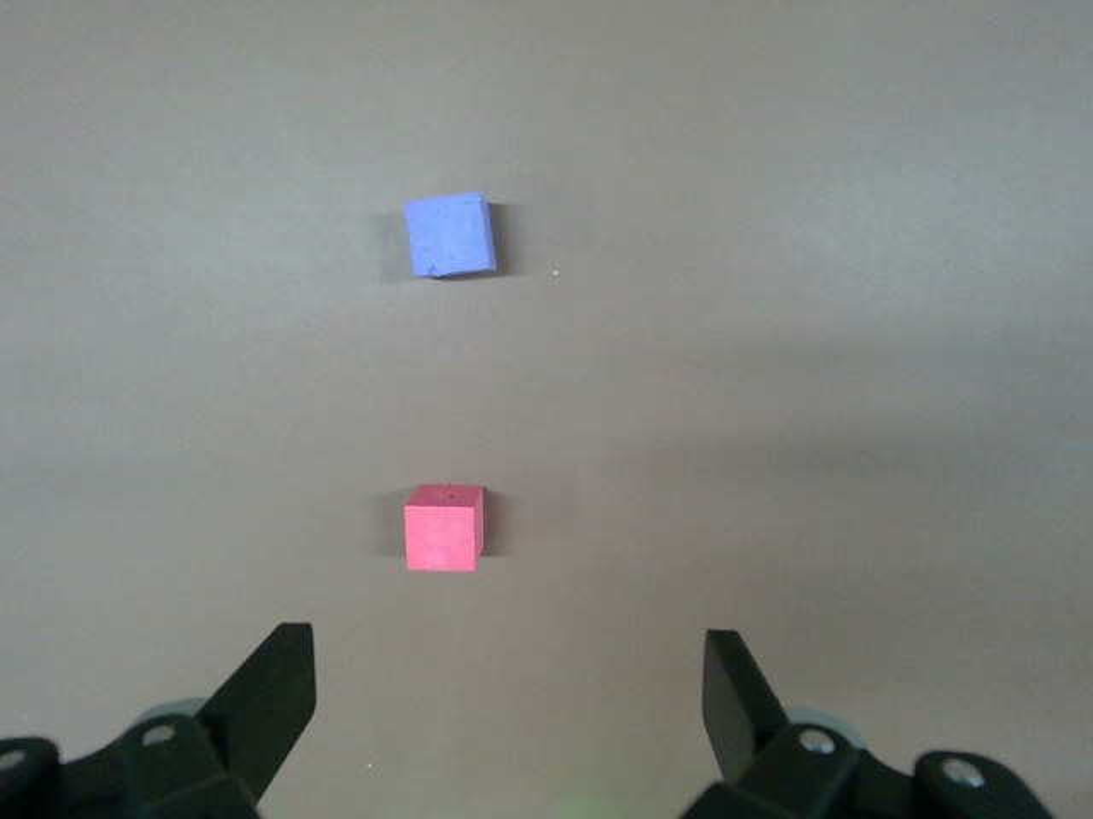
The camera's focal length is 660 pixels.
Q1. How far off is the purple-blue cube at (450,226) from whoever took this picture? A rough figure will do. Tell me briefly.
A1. The camera sees the purple-blue cube at (450,226) at a depth of 20 inches.

